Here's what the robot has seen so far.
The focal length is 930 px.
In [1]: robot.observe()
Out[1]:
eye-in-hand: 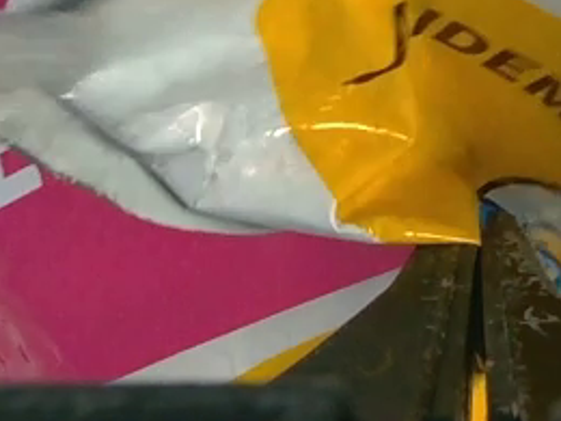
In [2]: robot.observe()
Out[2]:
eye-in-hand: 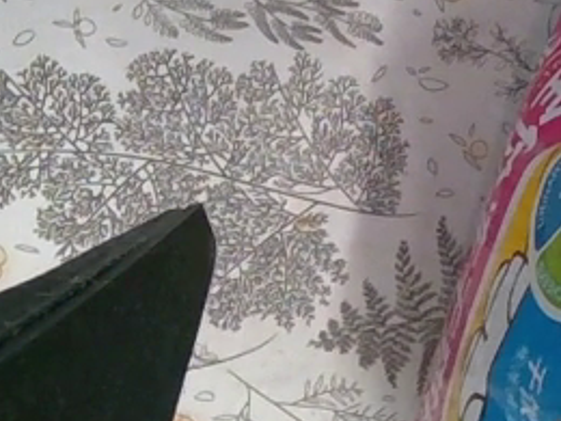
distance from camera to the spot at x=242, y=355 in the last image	37.4 centimeters
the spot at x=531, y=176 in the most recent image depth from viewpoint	26.1 centimeters
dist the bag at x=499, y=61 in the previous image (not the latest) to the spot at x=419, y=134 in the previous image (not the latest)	1.6 centimeters
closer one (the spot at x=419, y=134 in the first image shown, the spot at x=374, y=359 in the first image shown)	the spot at x=374, y=359 in the first image shown
